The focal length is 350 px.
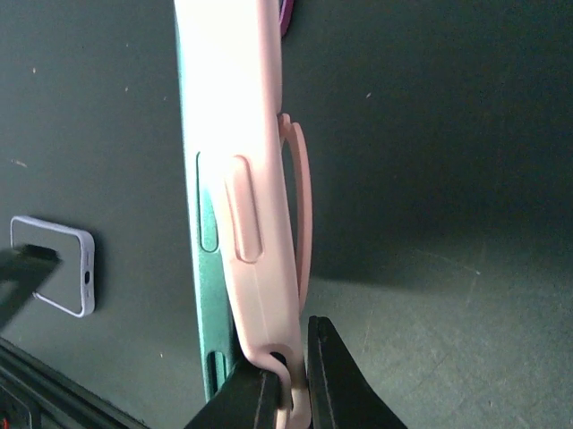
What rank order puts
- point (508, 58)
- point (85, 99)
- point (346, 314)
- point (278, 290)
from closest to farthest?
point (278, 290), point (508, 58), point (346, 314), point (85, 99)

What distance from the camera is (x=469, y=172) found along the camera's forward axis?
140mm

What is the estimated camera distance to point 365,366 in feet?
0.56

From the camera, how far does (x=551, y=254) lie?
127 millimetres

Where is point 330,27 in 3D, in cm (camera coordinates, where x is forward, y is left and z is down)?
(16.9, -2.3, -9.2)

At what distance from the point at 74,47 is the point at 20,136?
14.1cm

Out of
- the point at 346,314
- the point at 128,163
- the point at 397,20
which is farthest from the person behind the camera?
the point at 128,163

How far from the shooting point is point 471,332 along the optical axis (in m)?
0.14

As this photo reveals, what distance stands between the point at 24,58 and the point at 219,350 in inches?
16.79

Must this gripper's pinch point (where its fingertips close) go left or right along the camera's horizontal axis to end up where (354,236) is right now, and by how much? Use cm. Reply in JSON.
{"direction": "right", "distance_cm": 3.2}

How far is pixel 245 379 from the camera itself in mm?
62

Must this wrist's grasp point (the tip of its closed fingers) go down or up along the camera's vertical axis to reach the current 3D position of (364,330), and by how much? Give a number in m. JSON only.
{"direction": "down", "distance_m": 0.022}

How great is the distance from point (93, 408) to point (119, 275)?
148 millimetres

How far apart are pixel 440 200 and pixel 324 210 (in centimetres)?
5.5

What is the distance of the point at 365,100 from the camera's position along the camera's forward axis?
16.2 centimetres

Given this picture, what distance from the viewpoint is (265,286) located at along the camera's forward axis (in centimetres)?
6.2

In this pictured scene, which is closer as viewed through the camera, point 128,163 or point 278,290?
point 278,290

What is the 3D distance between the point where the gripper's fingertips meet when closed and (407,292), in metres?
0.08

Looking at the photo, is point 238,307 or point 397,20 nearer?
point 238,307

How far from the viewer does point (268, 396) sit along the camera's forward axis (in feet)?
0.20

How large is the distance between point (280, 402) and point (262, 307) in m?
0.02

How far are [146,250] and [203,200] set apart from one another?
0.729 feet

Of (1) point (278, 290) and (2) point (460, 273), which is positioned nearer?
(1) point (278, 290)

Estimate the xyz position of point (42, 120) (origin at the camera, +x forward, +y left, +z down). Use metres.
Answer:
(0.344, 0.239, -0.095)

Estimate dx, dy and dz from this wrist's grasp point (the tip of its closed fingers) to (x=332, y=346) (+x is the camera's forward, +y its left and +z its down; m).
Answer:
(-0.022, -0.008, -0.006)

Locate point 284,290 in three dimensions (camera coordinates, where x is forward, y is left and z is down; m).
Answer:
(0.062, 0.000, 0.013)

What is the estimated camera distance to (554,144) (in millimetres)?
124
